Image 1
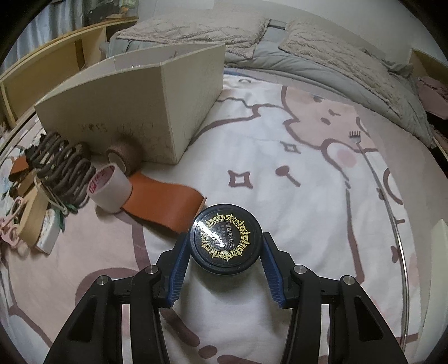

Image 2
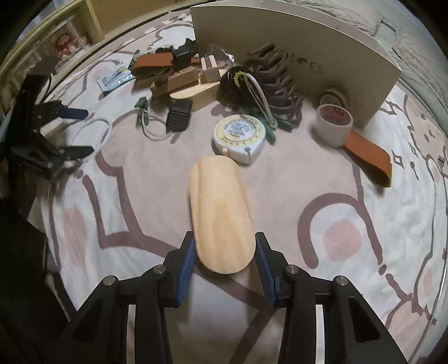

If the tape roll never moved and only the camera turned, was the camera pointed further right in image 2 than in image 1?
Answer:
no
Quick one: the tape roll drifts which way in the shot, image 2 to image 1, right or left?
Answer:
left
